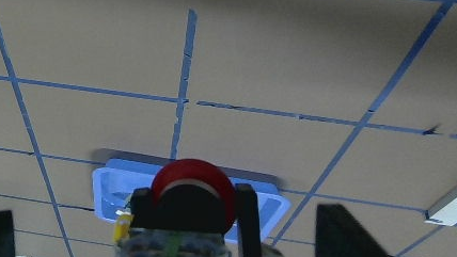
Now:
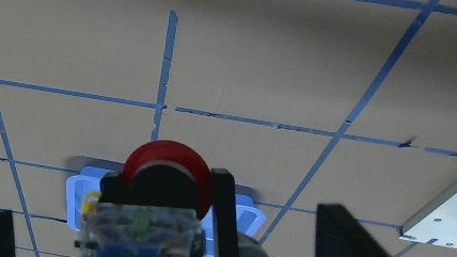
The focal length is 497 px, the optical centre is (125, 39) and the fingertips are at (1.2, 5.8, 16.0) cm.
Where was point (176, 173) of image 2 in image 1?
[202, 191]
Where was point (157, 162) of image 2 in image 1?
[183, 181]
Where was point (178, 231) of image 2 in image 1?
out of view
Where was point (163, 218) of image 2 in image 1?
[192, 242]
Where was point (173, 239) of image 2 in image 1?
out of view
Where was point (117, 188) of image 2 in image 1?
[147, 205]
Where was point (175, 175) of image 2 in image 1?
[201, 193]
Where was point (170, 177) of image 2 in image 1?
[196, 196]
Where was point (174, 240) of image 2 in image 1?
out of view
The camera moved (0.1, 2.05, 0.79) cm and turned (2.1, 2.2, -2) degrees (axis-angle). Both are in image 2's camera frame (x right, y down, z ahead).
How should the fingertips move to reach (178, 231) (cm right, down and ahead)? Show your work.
In image 1: out of view, so can't triangulate
Estimated depth: about 15.3 cm
Right of the camera = (x - centre x) * depth / focal length = (178 - 125) * 15.3 / 497 = 1.6 cm
Down from the camera = (y - centre y) * depth / focal length = (231 - 39) * 15.3 / 497 = 5.9 cm
From the fingertips = (right, down, depth) - fingertips = (1.6, 5.9, 15.3) - (1.2, 5.8, 16.0) = (0.4, 0.1, -0.7) cm
Between the fingers? yes
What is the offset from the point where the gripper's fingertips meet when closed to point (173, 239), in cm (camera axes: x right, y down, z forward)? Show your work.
In image 1: out of view, so can't triangulate
Estimated depth: about 15.0 cm
Right of the camera = (x - centre x) * depth / focal length = (173 - 125) * 15.0 / 497 = 1.4 cm
Down from the camera = (y - centre y) * depth / focal length = (239 - 39) * 15.0 / 497 = 6.0 cm
From the fingertips = (right, down, depth) - fingertips = (1.4, 6.0, 15.0) - (1.2, 5.8, 16.0) = (0.2, 0.2, -1.0) cm
Between the fingers? yes
